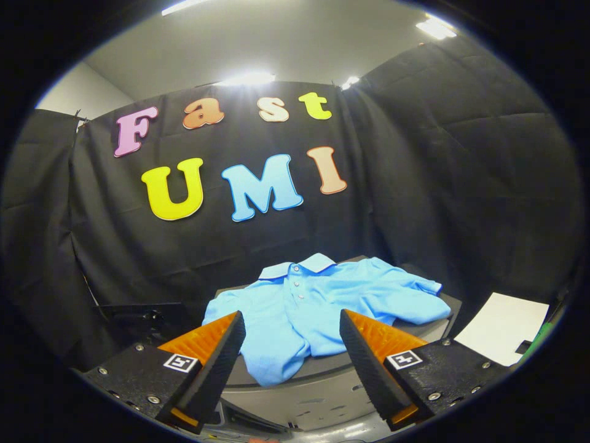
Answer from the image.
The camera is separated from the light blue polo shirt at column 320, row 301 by 26.6 centimeters.
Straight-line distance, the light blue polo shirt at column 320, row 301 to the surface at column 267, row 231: 71.0 centimeters.
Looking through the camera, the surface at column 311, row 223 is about 102.2 centimeters away.
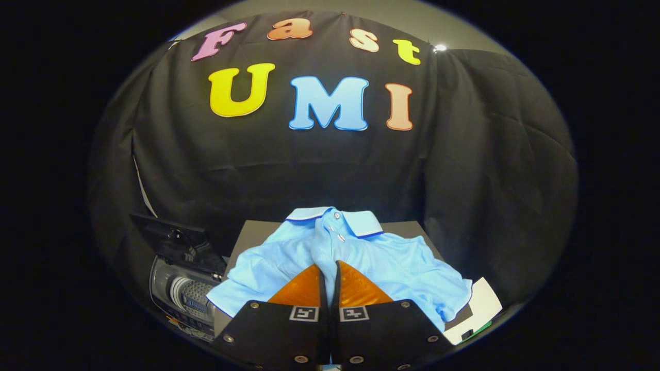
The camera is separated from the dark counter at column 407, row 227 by 33.8 centimeters.
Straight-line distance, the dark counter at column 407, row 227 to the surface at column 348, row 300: 30.2 centimeters.
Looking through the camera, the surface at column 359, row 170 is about 84.8 centimeters away.
